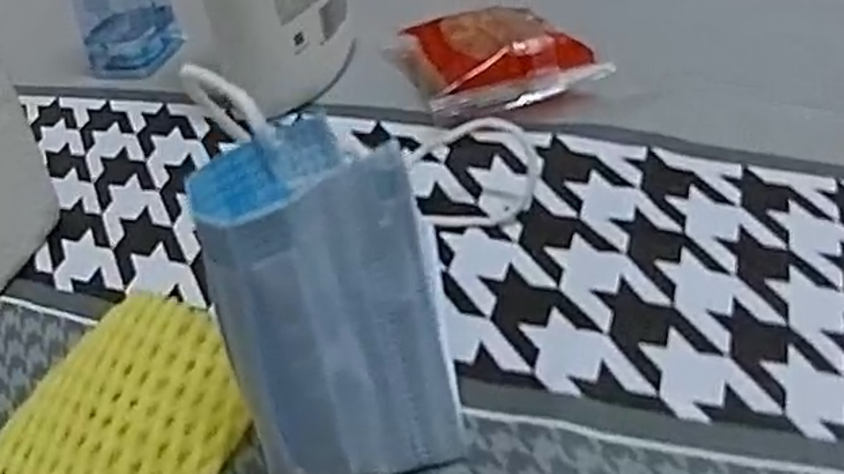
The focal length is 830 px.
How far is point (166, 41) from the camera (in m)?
0.40
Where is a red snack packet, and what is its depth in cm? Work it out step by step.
Location: (480, 61)
Endpoints: (417, 75), (579, 40)
Apparent size = √((579 - 417)² + (75 - 40)²) = 166 px
Real size ≈ 6.7 cm
Distance = focal length × real size / apparent size = 830 × 6.7 / 166 = 33.5 cm
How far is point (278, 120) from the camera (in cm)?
33.9
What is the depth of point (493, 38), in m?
0.32
